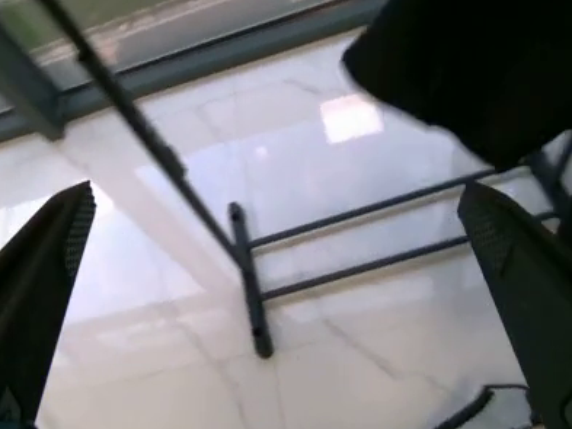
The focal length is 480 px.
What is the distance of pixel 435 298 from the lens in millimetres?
1129

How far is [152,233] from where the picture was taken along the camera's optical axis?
52.52 inches

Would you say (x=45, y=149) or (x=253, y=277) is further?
(x=45, y=149)

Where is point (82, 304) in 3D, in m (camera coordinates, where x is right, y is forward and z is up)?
(-0.561, 1.270, -0.249)

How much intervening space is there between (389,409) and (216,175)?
0.75 meters

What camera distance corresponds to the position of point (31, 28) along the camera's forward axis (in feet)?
4.46

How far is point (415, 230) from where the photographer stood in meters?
1.21

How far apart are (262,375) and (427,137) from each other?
0.74 meters

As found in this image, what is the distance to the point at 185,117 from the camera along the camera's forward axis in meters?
1.48

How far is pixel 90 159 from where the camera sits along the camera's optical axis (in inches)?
58.38

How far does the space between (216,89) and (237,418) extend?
96.4cm

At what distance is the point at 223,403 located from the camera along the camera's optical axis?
1.11 metres

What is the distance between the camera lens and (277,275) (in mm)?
1220

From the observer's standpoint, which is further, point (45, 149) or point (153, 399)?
point (45, 149)

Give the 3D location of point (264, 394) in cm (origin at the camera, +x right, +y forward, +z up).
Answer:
(-5.2, 110.2, -41.3)

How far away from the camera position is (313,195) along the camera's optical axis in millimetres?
1291

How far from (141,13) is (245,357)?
104.5cm

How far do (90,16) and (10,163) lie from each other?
57.4 cm

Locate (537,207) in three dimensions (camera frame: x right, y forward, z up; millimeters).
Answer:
(576, 1163, 18)

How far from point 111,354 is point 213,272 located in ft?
1.11

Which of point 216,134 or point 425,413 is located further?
point 216,134
